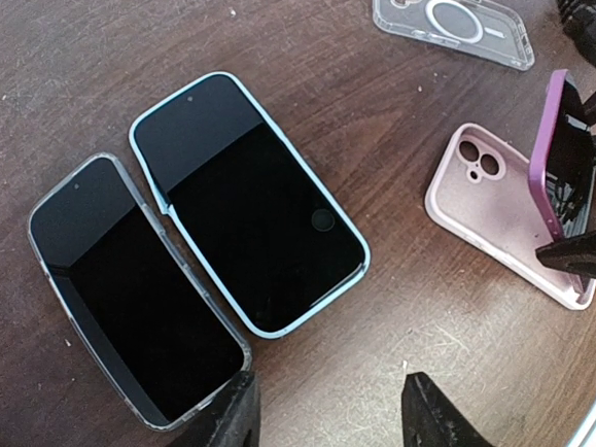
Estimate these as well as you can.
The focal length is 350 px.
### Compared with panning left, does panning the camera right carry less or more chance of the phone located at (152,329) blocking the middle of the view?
Less

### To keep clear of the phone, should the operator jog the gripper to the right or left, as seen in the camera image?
Right

